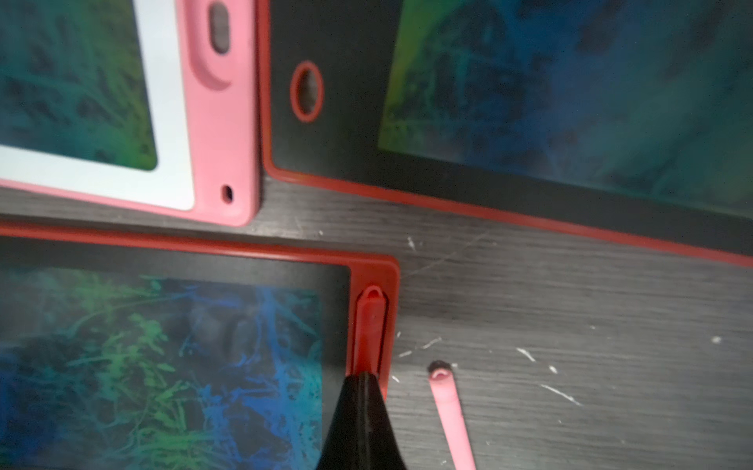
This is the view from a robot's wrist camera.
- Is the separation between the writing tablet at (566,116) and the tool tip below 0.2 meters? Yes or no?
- yes
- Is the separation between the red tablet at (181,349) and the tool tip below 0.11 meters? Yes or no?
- yes
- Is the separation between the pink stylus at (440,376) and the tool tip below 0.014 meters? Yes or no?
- no
